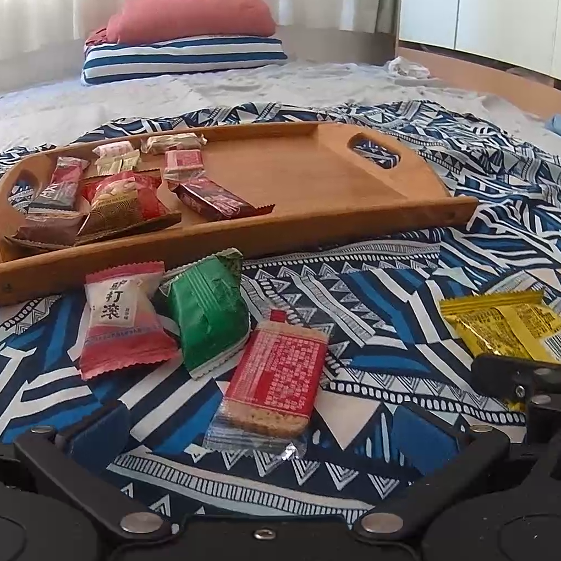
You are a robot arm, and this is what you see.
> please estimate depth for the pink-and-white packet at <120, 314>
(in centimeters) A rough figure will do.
About 18 cm
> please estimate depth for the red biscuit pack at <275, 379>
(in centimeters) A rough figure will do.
About 17 cm
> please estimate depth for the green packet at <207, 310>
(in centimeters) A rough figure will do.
About 19 cm
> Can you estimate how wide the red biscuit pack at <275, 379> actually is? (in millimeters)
About 36 mm
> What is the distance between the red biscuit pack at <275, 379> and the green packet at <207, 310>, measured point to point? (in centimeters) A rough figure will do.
About 5 cm
